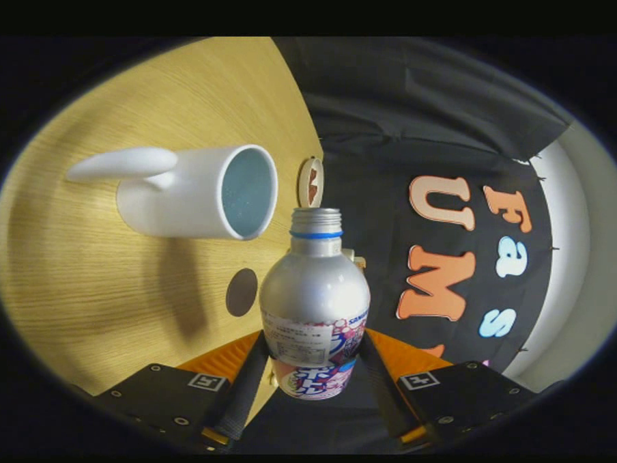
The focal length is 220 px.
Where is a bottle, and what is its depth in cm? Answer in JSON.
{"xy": [314, 301], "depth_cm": 10.6}
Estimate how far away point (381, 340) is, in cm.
12.3
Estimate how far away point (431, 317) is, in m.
0.695
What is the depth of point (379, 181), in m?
0.767
